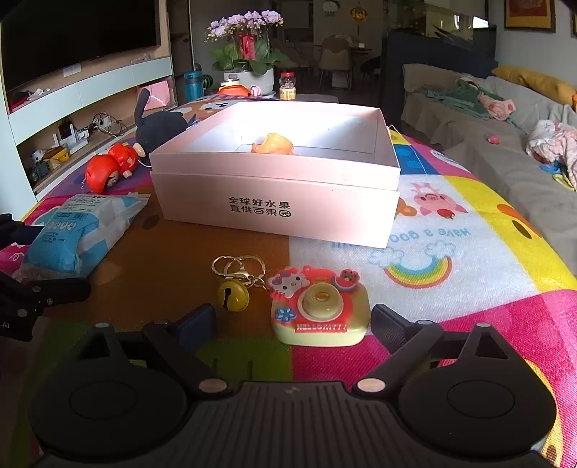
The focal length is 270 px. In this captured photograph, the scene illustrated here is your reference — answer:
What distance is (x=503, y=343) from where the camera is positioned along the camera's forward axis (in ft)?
0.213

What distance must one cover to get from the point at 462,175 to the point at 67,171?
6.331 feet

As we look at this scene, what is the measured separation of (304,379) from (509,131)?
1.378 metres

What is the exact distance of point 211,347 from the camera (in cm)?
14.1

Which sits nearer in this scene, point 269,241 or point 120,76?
point 269,241

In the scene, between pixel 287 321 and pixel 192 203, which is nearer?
pixel 287 321

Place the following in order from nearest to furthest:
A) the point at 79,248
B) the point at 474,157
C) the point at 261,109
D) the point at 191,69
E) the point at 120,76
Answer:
the point at 79,248, the point at 261,109, the point at 474,157, the point at 120,76, the point at 191,69

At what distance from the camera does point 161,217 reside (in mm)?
240

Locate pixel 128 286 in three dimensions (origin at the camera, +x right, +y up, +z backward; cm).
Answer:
(-12.3, -3.2, -17.4)

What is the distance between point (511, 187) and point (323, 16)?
5.475 meters

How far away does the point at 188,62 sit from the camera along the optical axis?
222.4cm

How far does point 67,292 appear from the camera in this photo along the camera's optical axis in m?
0.138

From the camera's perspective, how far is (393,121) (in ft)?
6.120

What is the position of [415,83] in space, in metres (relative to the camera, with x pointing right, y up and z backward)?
(0.861, 1.121, -1.491)

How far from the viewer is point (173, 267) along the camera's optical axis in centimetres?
19.0

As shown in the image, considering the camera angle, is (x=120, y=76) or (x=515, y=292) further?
(x=120, y=76)

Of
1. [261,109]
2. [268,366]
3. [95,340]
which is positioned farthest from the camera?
[261,109]

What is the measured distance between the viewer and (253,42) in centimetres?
101.1

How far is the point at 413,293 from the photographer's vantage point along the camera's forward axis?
164mm

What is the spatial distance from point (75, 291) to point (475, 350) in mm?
228

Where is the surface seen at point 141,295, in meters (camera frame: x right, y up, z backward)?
(-0.108, -0.037, -0.169)

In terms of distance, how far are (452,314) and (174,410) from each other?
0.163 m

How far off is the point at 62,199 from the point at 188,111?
0.340 meters
